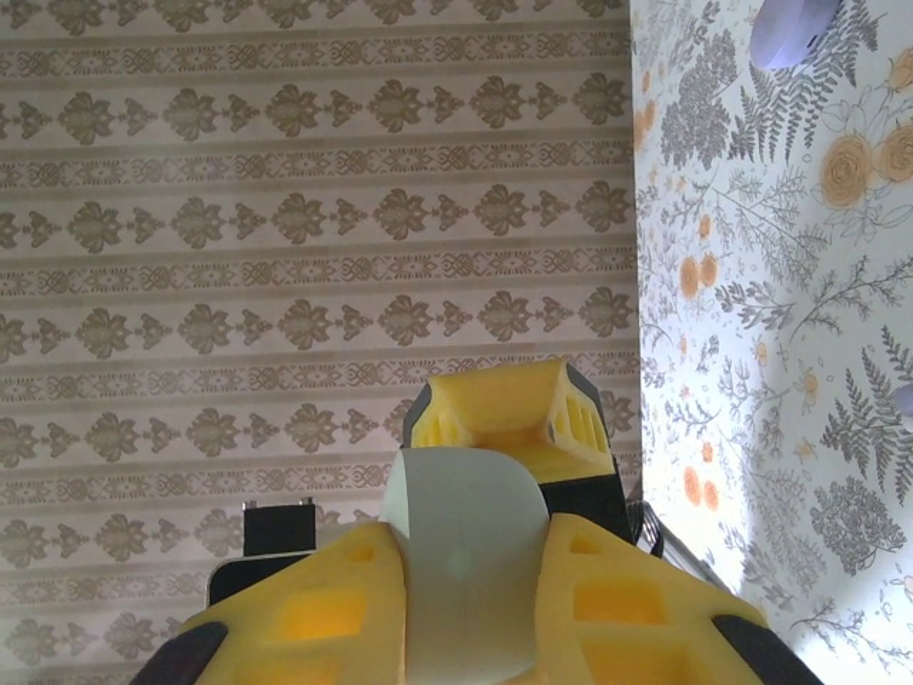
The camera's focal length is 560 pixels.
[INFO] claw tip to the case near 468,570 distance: 0.012 m
